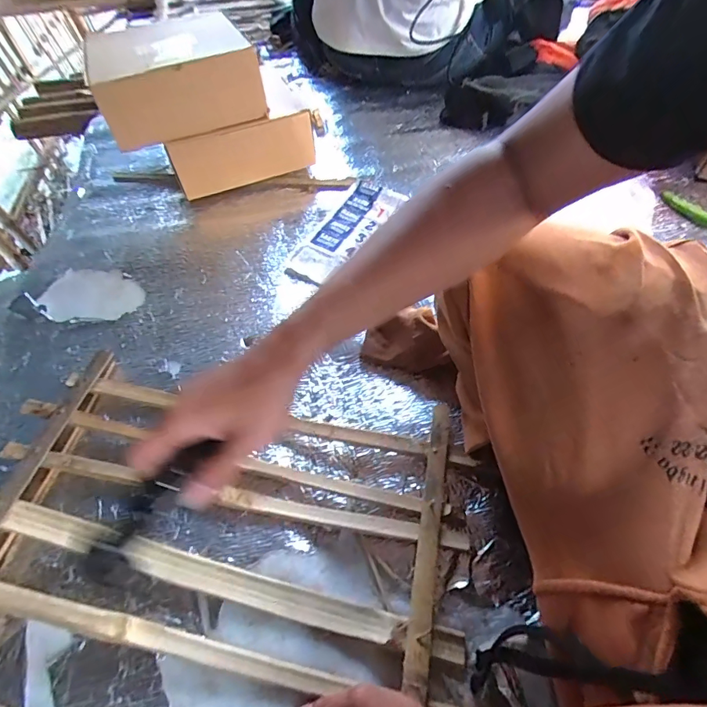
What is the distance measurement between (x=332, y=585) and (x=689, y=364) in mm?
363

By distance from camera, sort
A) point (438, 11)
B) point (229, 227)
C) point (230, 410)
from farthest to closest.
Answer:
point (438, 11) > point (229, 227) > point (230, 410)

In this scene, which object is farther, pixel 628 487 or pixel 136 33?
pixel 136 33

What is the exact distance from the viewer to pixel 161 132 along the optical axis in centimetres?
66.8

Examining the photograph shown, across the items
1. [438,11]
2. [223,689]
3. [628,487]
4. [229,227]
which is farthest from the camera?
[438,11]

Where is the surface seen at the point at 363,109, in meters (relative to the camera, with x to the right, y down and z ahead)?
(0.023, -0.544, 0.945)

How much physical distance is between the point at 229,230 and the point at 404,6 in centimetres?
57.6

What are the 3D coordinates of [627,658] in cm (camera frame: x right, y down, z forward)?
(17.5, 19.4, 27.0)

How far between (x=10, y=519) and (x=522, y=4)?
1277 millimetres

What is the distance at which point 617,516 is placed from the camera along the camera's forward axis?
309mm

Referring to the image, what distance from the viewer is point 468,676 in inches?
14.37

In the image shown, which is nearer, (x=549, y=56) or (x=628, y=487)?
(x=628, y=487)

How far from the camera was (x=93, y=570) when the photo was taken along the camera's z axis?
411 mm

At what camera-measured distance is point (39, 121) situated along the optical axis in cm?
102.3

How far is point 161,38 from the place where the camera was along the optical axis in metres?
0.69

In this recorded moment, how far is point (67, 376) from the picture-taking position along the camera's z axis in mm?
532

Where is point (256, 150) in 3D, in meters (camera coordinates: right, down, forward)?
(-0.175, -0.368, 0.768)

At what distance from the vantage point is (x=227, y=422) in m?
0.28

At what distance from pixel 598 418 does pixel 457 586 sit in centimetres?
20.9

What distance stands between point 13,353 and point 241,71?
1.666 feet

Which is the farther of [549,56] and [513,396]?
[549,56]

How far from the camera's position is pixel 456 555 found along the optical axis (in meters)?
0.42

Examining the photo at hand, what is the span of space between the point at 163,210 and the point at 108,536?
58.1cm
